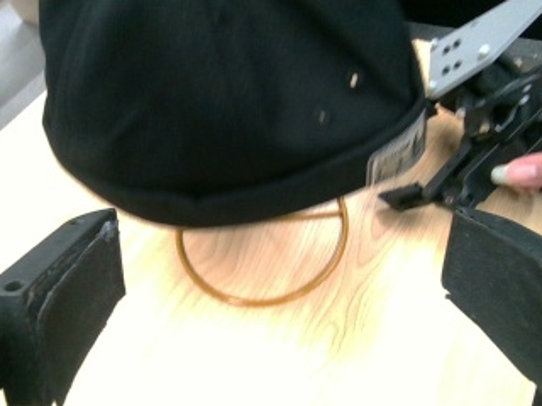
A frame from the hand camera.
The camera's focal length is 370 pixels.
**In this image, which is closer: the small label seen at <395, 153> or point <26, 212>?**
small label seen at <395, 153>

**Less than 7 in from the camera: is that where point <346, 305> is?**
no

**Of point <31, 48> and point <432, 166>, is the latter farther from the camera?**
no

